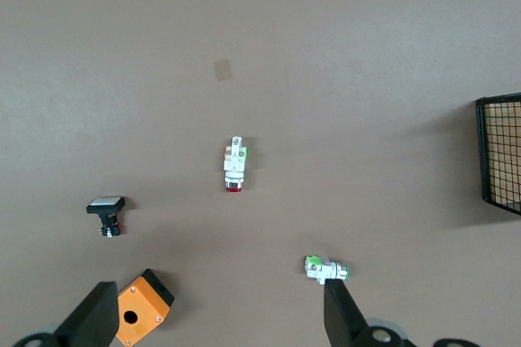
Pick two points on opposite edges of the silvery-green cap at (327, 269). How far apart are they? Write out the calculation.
Actual size ≈ 6.7 cm
Edge pixels: (305, 269), (348, 269)
Size in the image = 348 - 305 = 43 px
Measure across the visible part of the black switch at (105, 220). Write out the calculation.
Actual size ≈ 6.3 cm
Edge pixels: (105, 197), (105, 236)
Size in the image = 236 - 197 = 39 px
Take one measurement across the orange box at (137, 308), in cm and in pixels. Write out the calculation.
Actual size ≈ 7.3 cm
Edge pixels: (122, 290), (154, 328)
Size in the image = √((154 - 122)² + (328 - 290)²) = 50 px
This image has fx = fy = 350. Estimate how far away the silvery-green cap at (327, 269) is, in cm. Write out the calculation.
Depth = focal length · actual size / size in the image = 350 · 6.7 / 43 = 54.5 cm
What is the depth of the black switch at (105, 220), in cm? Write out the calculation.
Depth = focal length · actual size / size in the image = 350 · 6.3 / 39 = 56.5 cm
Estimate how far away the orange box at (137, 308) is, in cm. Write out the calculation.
Depth = focal length · actual size / size in the image = 350 · 7.3 / 50 = 51.1 cm
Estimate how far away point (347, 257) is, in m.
0.552
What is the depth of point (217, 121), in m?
0.541
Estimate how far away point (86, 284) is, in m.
0.587
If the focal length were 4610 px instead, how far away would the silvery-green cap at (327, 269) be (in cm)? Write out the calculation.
Depth = focal length · actual size / size in the image = 4610 · 6.7 / 43 = 718.3 cm
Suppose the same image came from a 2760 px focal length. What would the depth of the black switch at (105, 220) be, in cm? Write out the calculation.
Depth = focal length · actual size / size in the image = 2760 · 6.3 / 39 = 445.8 cm
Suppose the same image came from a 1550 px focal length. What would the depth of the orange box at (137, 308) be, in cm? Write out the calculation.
Depth = focal length · actual size / size in the image = 1550 · 7.3 / 50 = 226.3 cm
